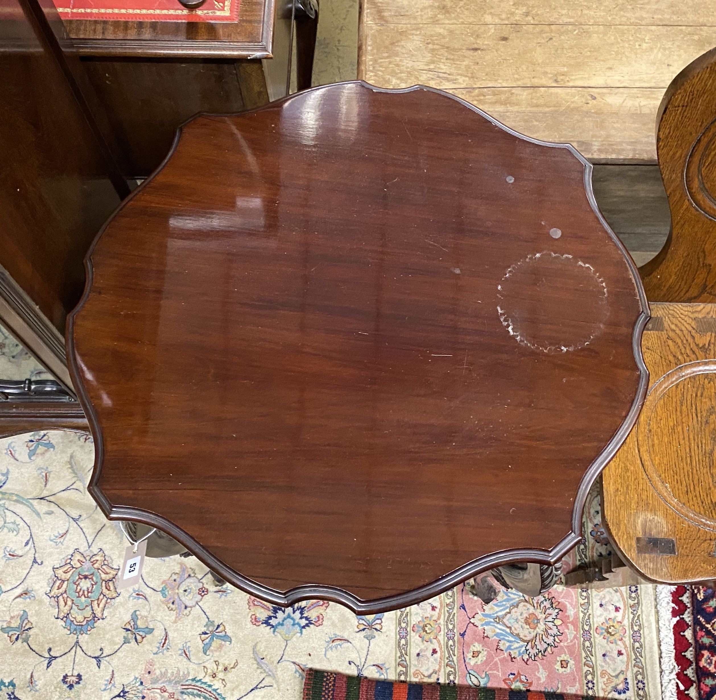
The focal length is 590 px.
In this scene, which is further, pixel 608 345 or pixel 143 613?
pixel 143 613

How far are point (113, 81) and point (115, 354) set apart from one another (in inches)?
23.1

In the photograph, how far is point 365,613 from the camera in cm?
69

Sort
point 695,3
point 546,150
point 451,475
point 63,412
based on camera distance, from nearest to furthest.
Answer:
point 451,475 < point 546,150 < point 63,412 < point 695,3

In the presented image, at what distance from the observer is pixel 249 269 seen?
83 cm

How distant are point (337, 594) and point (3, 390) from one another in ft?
2.38

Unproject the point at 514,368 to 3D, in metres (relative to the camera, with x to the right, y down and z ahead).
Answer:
(0.21, 0.02, 0.78)

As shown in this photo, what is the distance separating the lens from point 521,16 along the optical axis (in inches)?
51.4

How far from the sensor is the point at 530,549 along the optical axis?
71 cm

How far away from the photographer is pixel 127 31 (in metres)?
0.99

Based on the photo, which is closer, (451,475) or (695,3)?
(451,475)

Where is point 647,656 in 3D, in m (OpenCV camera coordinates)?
(0.60, 0.64, 1.24)

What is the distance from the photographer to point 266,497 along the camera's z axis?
73cm

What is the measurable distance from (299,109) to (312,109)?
0.06 feet

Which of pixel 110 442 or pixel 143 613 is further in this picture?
pixel 143 613

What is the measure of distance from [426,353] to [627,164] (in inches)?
29.9

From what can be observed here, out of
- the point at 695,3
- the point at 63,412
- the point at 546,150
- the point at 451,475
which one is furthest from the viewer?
the point at 695,3

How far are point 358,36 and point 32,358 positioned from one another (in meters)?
0.97

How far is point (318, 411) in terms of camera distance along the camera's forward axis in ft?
2.51

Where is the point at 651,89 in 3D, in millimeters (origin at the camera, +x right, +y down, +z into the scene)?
(620, -551, 1256)

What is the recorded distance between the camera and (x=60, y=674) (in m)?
1.21

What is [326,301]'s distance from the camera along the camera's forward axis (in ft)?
2.70

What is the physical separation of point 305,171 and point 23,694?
1168mm
